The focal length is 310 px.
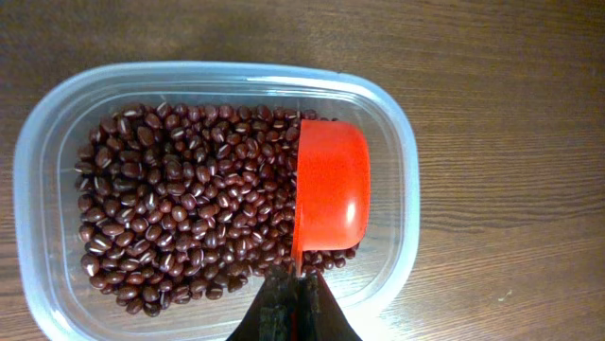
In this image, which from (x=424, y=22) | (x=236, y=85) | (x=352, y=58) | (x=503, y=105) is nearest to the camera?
(x=236, y=85)

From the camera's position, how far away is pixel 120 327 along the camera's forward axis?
0.476ft

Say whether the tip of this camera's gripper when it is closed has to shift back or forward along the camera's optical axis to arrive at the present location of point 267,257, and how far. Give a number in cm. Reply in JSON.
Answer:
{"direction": "forward", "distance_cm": 6.3}

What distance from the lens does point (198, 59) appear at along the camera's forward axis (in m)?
0.189

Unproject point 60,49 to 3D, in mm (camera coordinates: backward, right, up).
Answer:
(-167, -131, 66)

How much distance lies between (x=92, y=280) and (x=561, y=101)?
39.1 centimetres

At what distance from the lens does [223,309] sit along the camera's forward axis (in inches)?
7.71

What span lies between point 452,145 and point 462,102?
3.7 cm

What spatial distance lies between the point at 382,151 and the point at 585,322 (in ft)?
1.069

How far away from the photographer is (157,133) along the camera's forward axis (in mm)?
134

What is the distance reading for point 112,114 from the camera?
12.7 centimetres

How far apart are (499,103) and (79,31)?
31.3 cm

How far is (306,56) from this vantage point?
0.210 m

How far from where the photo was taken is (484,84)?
261 mm

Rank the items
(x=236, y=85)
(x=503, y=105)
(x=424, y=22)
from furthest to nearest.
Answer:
(x=503, y=105) > (x=424, y=22) > (x=236, y=85)

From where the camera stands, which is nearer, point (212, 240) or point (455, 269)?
point (212, 240)

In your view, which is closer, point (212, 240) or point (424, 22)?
point (212, 240)

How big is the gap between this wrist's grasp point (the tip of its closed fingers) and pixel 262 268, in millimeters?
68

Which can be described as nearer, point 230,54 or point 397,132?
point 397,132

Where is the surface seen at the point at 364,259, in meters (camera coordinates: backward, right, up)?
(-0.225, 0.047, -0.065)

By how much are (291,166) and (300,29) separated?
4.16 inches

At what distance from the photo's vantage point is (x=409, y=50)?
0.236 metres

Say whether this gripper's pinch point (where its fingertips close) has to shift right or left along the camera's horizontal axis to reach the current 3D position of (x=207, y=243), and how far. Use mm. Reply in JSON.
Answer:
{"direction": "left", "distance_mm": 43}

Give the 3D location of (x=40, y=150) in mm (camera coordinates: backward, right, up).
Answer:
(-104, -89, 7)

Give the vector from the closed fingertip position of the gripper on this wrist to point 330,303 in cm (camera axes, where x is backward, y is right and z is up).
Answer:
(2.7, 0.7, 0.5)

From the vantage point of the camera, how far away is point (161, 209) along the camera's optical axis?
0.133 meters

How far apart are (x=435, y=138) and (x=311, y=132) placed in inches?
6.15
